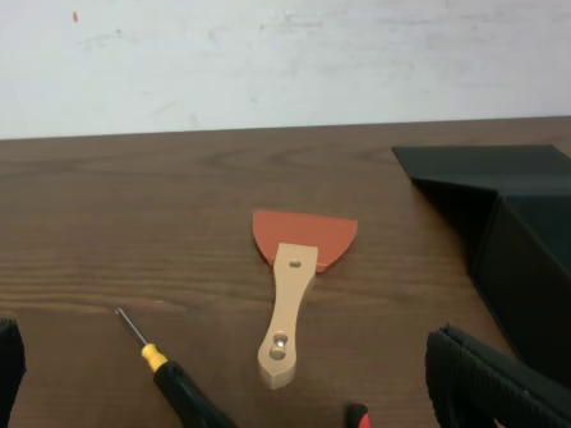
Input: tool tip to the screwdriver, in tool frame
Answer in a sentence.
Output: It's 29 mm to the left, 142 mm down and 99 mm forward.
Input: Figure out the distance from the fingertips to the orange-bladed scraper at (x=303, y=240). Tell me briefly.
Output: Approximately 276 mm.
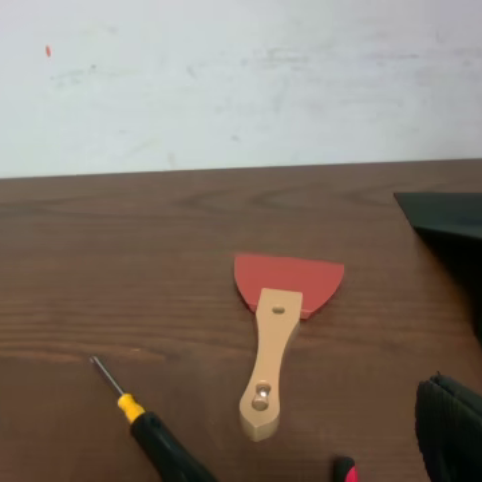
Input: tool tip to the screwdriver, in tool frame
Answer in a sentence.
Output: It's 26 mm to the left, 142 mm down and 95 mm forward.
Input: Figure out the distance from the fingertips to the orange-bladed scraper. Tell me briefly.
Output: Approximately 276 mm.
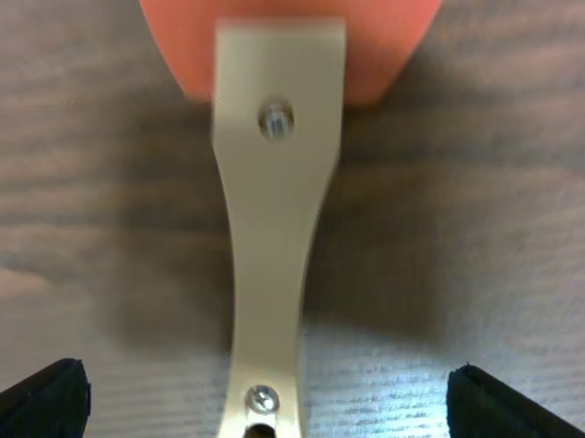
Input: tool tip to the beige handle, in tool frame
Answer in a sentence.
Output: It's 4 mm to the right, 64 mm up and 47 mm forward.
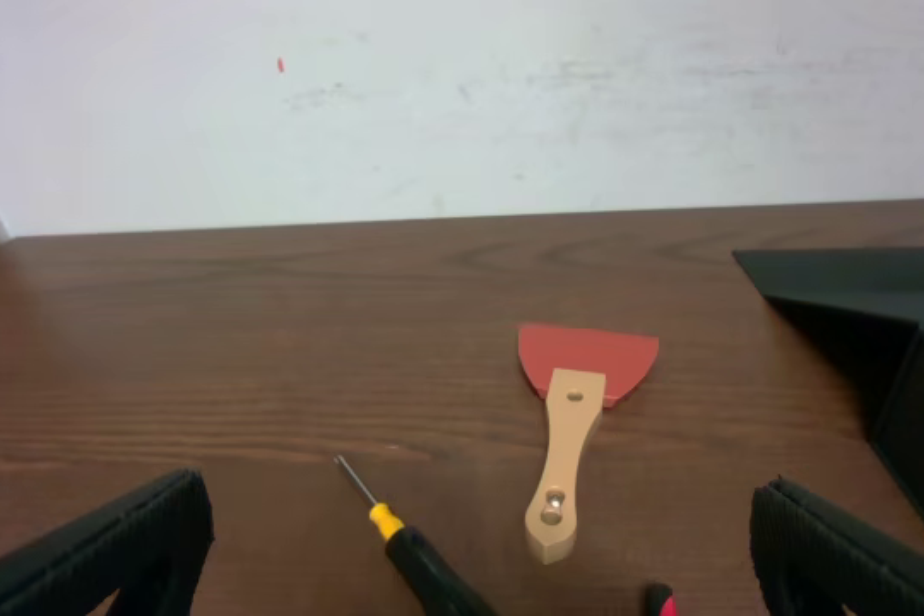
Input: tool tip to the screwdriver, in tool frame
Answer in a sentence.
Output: It's 36 mm to the left, 140 mm down and 110 mm forward.
